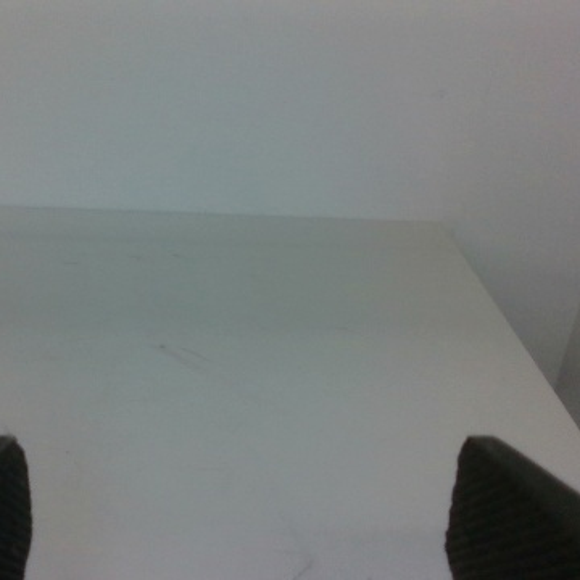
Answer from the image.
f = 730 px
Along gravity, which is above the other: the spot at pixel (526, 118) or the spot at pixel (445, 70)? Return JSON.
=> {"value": "spot at pixel (445, 70)"}
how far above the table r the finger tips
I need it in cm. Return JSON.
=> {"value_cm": 15.3}
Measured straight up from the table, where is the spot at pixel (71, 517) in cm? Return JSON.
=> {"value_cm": 0.0}
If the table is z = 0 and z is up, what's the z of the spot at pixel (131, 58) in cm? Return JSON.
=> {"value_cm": 13.1}
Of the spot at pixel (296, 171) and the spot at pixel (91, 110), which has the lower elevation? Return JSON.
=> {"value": "spot at pixel (296, 171)"}
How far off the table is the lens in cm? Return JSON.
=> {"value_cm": 23.6}
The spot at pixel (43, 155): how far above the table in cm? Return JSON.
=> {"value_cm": 4.8}
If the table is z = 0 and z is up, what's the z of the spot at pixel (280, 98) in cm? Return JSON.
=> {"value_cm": 10.3}
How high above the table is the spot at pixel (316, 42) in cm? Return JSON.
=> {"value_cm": 14.8}
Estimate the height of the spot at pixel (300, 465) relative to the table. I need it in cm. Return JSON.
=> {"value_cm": 0.0}
